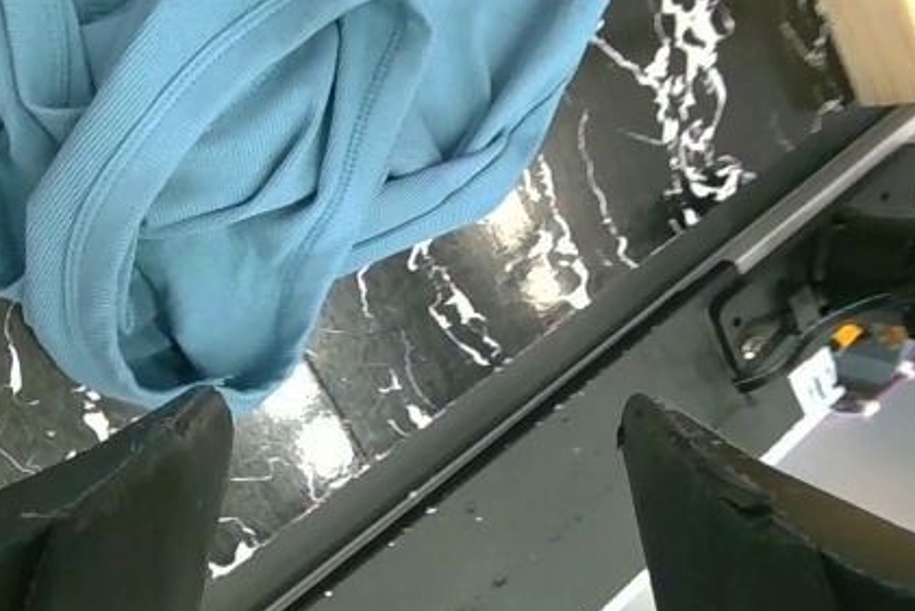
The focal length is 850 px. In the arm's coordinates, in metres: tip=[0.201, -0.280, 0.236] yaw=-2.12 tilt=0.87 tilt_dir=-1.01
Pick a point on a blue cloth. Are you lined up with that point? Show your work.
Blue cloth: at (248, 94)
Going straight down, the gripper lands at: (194, 294)
Gap right in the picture ≈ 0.013 m
Gap up in the picture ≈ 0.072 m
Picture right, in the arm's axes = (cos(yaw), sin(yaw)) = (cos(-2.12), sin(-2.12)) = (-0.522, -0.853)
Picture up, in the arm's axes = (-sin(yaw), cos(yaw)) = (0.853, -0.522)
Move = gap right × picture right + gap up × picture up = 0.013 × (-0.522, -0.853) + 0.072 × (0.853, -0.522) = (0.055, -0.049) m
Goal = tip + move = (0.201, -0.280) + (0.055, -0.049) = (0.256, -0.329) m
Distance to move = √(0.055² + (-0.049)²) = 0.074 m
Lined up (within 0.02 m)? 0.074 ≥ 0.02, so no
